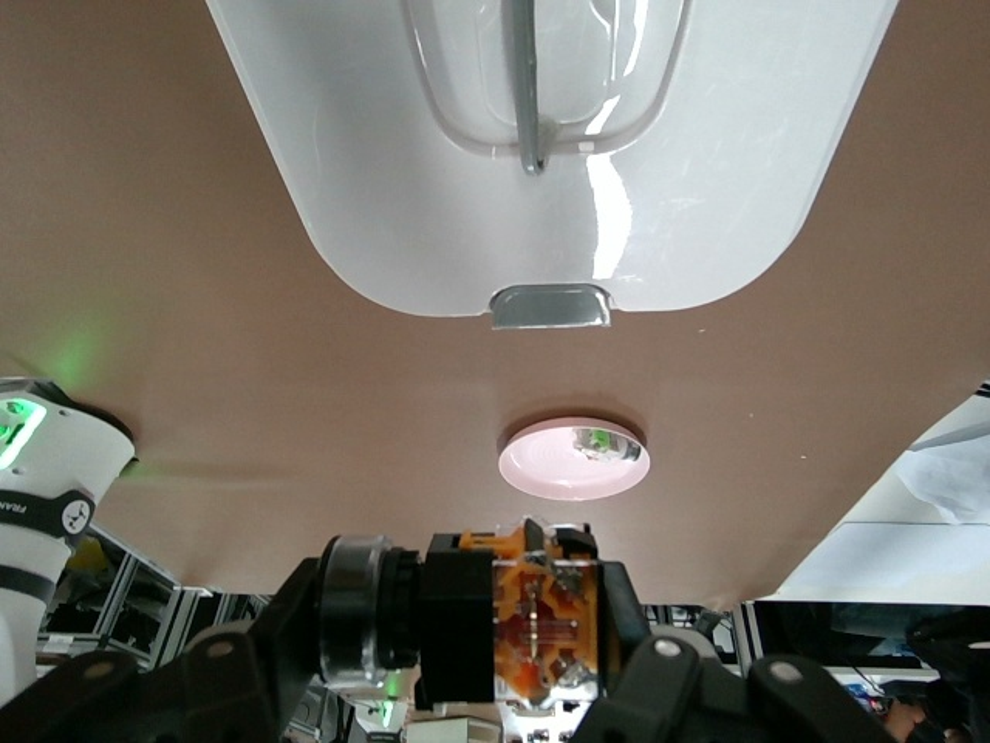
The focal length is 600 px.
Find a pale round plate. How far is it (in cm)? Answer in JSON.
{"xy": [562, 457], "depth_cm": 72.3}
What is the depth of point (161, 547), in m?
1.061
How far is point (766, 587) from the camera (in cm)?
113.4
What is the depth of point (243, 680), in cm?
10.0
